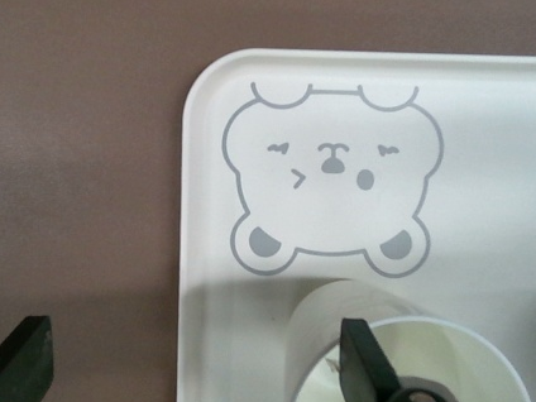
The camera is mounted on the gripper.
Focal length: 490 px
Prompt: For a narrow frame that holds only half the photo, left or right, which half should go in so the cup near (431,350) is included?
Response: right

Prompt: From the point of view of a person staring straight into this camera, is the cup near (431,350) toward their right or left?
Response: left

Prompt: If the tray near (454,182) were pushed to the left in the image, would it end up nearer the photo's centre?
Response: yes

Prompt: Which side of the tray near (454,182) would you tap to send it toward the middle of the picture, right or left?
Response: right

